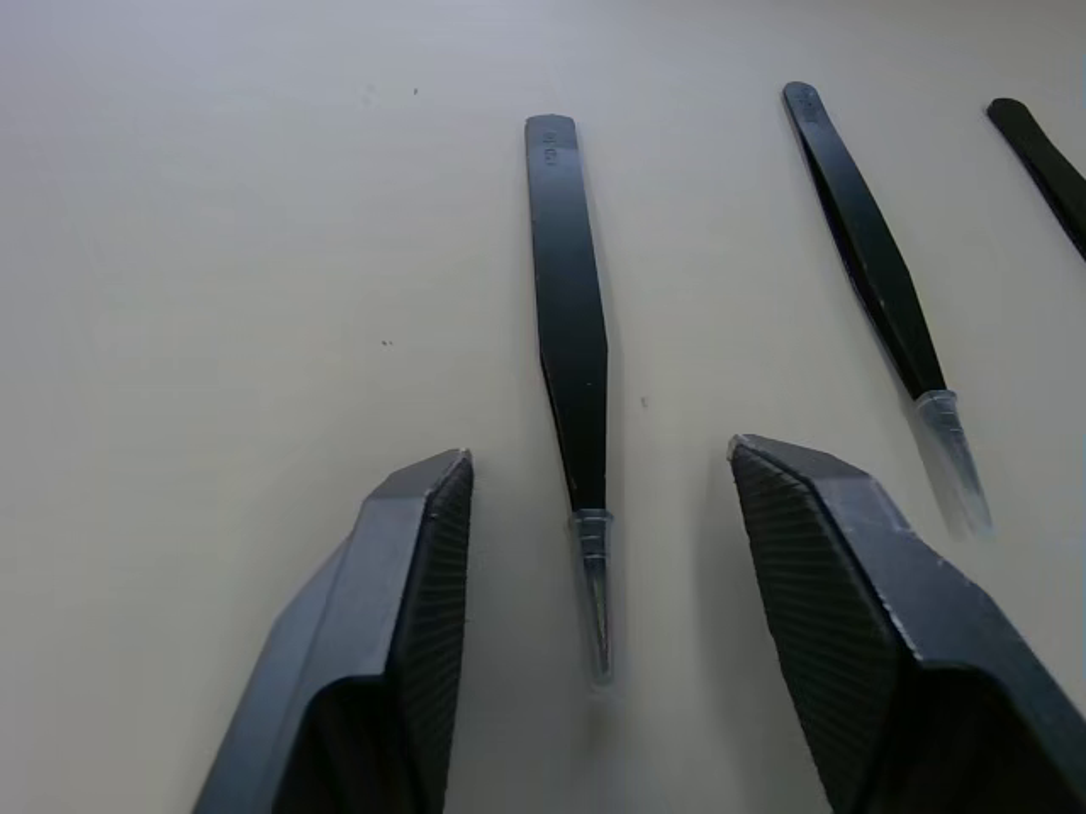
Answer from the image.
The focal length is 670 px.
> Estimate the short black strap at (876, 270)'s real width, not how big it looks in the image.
Approximately 0.011 meters
